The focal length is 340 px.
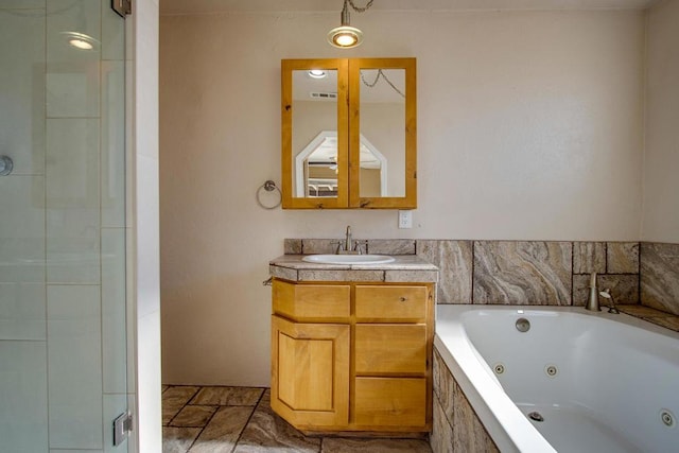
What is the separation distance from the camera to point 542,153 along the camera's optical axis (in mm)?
2084

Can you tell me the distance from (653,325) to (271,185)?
6.96 feet

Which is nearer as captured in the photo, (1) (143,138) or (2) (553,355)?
(1) (143,138)

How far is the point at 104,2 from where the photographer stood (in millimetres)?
1045

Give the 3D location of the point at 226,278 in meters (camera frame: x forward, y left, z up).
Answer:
(2.20, 0.73, -0.33)

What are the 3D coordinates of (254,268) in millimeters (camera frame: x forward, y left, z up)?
(2193, 548, -272)

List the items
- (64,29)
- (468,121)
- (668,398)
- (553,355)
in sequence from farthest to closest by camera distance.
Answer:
(468,121) > (553,355) > (668,398) > (64,29)

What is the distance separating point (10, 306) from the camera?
1117mm

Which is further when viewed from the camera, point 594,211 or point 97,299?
point 594,211

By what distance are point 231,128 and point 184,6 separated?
2.55 feet

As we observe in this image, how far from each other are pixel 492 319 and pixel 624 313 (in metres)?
0.68

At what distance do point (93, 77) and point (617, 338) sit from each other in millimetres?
2403

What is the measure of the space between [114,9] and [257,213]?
1279 millimetres

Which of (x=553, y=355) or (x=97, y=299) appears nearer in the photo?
(x=97, y=299)

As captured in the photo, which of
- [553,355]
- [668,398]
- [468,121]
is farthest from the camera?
[468,121]

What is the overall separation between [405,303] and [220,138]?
1.53 metres

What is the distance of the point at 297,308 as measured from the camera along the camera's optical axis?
5.37 feet

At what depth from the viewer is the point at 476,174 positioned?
2.11 metres

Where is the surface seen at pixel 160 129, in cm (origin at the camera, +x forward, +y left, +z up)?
(220, 115, 62)

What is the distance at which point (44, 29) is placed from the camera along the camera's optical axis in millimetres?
1104

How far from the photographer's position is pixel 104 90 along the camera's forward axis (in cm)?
108

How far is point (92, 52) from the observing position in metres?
1.08

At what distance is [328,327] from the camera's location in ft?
5.33
